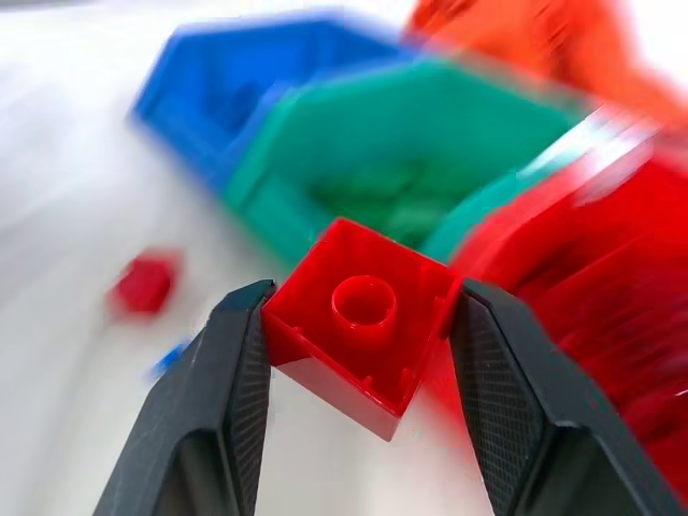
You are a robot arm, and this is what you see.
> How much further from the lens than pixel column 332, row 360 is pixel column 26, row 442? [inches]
3.1 inches
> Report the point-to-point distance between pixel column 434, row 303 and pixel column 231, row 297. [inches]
1.6 inches
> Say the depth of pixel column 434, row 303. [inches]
3.4 inches
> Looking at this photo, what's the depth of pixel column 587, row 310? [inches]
7.0 inches
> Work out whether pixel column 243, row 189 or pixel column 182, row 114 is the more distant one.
pixel column 182, row 114
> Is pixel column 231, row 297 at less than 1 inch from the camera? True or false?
false
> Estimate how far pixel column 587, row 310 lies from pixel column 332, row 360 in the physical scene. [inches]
5.7 inches
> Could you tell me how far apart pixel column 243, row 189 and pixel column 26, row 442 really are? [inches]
5.4 inches
